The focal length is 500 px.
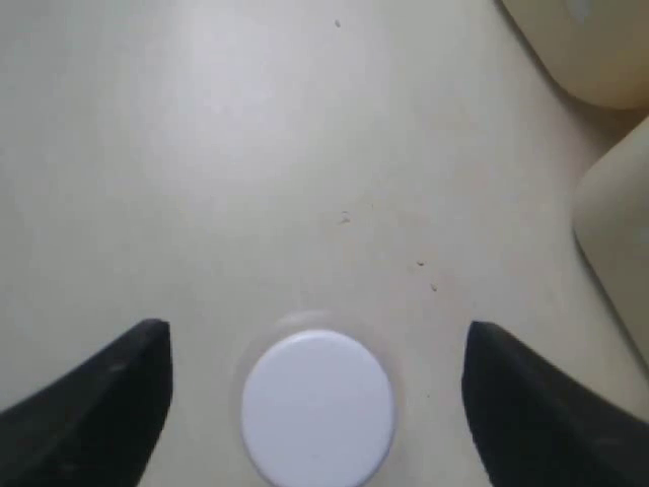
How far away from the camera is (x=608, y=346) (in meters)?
0.272

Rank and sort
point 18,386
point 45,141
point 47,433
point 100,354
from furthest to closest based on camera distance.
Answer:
1. point 45,141
2. point 18,386
3. point 100,354
4. point 47,433

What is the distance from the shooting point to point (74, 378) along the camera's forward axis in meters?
0.087

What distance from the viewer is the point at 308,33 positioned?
330 millimetres

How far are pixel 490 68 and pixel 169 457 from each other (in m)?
0.293

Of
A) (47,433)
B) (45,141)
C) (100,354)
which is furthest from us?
(45,141)

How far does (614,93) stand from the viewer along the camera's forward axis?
290mm

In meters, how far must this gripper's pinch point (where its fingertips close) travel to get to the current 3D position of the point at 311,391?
0.011

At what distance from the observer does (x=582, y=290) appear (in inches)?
11.05

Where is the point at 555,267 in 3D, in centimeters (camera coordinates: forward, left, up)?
(28.4, -13.1, -2.6)

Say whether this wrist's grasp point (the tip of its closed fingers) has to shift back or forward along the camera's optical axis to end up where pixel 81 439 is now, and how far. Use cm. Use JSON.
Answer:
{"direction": "back", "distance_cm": 4.3}

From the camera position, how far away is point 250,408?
0.123 metres

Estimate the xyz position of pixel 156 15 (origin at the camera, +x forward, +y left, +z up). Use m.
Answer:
(0.337, 0.111, 0.137)

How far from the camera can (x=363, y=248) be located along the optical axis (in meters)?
0.289

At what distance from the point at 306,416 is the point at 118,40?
298 mm

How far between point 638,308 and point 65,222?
31.5 centimetres

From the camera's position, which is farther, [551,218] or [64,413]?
[551,218]

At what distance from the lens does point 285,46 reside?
1.077ft

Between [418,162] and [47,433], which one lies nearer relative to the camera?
[47,433]

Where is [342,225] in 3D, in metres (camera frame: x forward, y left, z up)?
(0.293, -0.011, -0.003)

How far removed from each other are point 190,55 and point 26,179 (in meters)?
0.126

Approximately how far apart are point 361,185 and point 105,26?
0.202 metres

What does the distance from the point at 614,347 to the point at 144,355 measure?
0.262 meters

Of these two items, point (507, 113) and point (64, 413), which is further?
point (507, 113)

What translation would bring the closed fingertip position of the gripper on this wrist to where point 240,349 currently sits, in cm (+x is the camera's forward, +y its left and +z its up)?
(15.4, 4.4, -3.8)

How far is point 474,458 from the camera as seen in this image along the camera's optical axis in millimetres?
258

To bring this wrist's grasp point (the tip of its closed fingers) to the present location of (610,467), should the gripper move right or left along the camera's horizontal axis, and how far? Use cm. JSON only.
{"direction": "right", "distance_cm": 3.8}
